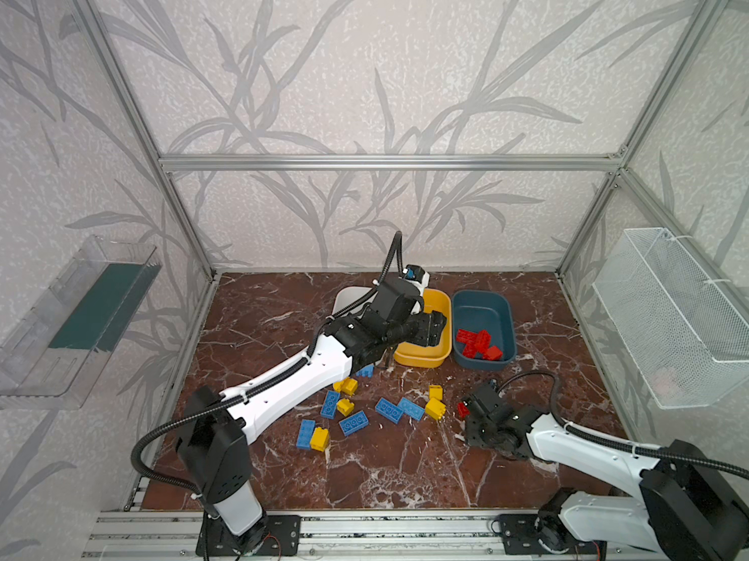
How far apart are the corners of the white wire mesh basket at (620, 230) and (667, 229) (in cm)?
10.1
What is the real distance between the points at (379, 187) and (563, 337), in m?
0.68
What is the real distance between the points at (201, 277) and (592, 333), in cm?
125.4
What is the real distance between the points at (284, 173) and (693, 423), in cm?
111.9
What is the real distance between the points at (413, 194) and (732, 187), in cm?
67.3
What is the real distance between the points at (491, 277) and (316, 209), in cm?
60.0
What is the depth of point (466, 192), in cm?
106.3
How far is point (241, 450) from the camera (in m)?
0.43
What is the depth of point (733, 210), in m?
0.70
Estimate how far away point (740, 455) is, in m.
0.69
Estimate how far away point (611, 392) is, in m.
1.00
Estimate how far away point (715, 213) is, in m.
0.73
